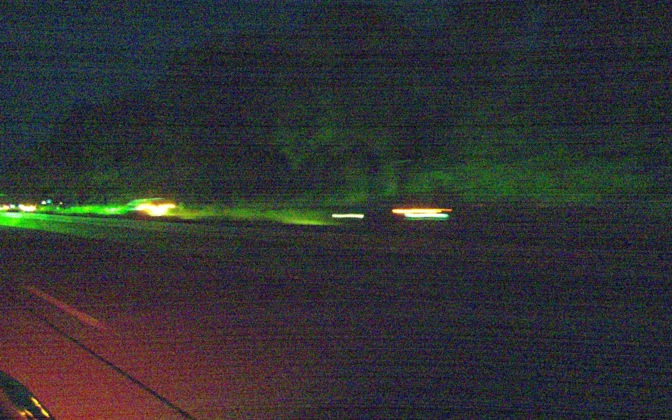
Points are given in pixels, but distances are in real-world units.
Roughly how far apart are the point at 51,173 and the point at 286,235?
8760cm

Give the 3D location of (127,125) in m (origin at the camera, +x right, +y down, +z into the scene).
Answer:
(-26.98, -10.71, 54.23)

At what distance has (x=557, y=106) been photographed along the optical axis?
23433 mm

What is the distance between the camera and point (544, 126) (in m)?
25.4

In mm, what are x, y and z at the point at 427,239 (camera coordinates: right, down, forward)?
(1560, 480, 6964)

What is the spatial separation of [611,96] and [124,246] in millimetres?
29675

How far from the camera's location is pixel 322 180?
44.3m

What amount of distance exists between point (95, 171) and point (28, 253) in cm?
5136

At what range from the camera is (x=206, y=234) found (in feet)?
38.9

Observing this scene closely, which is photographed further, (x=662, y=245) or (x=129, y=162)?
(x=129, y=162)

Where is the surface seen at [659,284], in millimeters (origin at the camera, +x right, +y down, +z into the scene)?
(4444, 991, 5500)

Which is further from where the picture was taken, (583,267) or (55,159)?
(55,159)

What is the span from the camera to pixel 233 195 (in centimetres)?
4696

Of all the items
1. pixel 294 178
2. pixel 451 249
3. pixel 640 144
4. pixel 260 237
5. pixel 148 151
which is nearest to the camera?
pixel 451 249

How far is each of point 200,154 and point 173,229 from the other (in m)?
32.7

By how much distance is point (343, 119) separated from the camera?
26221mm

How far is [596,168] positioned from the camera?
72.8 feet

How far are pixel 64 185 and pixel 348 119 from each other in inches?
2682

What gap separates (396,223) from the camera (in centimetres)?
888

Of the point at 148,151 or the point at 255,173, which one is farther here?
the point at 148,151

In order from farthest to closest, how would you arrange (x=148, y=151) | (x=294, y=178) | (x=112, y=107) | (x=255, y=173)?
(x=112, y=107)
(x=148, y=151)
(x=255, y=173)
(x=294, y=178)

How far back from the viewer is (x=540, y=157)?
26737mm

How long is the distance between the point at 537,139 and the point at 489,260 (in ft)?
72.6
